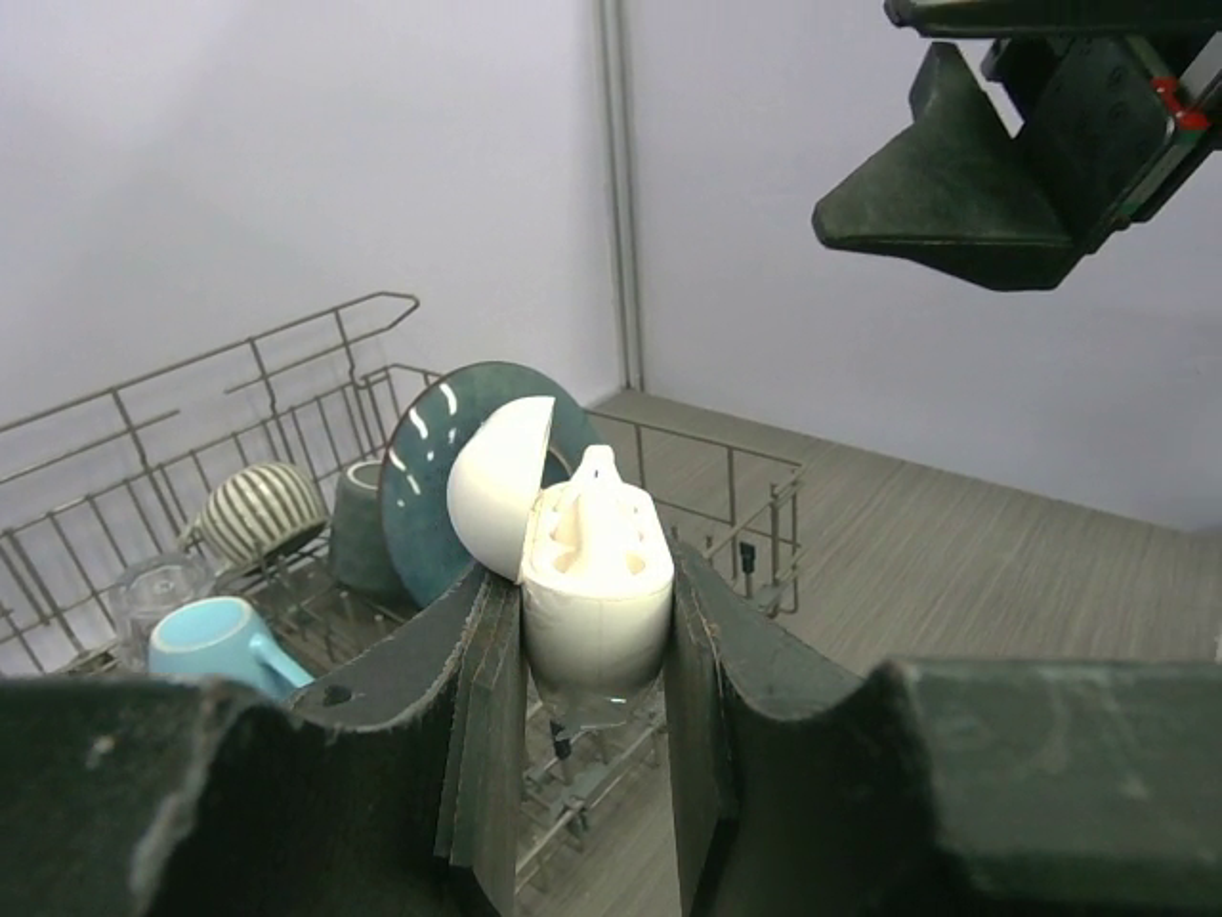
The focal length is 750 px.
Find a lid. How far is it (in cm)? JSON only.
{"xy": [493, 486], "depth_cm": 11.3}
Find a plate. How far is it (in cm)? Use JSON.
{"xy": [443, 419], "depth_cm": 52.1}
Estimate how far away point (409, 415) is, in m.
0.512
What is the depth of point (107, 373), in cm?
60.6
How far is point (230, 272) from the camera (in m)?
0.657
